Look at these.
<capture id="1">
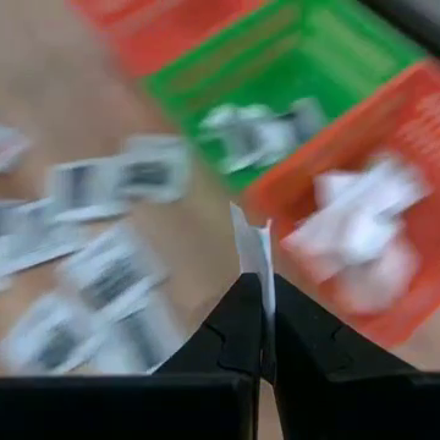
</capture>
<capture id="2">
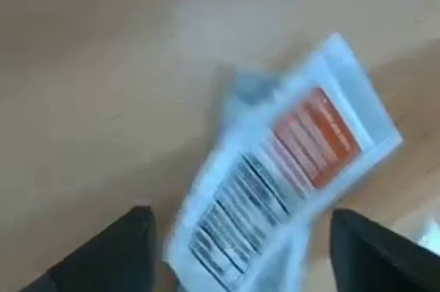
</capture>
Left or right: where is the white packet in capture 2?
Right.
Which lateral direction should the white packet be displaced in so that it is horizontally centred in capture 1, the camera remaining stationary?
Right.
